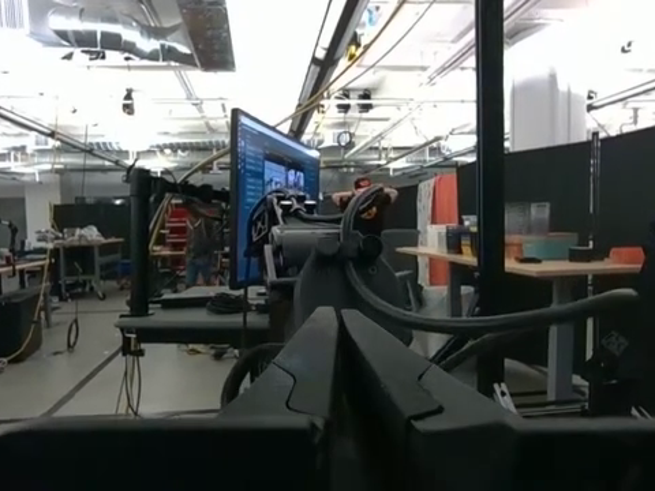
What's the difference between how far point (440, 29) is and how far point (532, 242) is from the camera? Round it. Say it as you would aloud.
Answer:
one hundred fifty-five centimetres
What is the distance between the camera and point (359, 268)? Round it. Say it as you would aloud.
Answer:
twenty-four centimetres
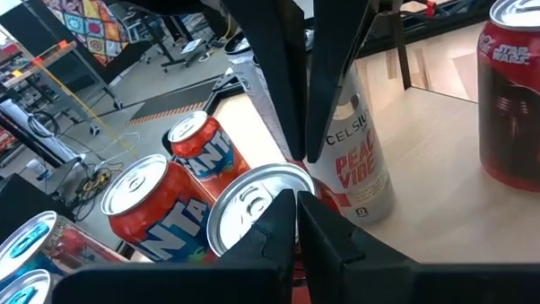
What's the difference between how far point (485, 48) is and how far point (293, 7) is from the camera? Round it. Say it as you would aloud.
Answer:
four centimetres
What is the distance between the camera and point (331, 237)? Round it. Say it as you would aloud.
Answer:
seven centimetres
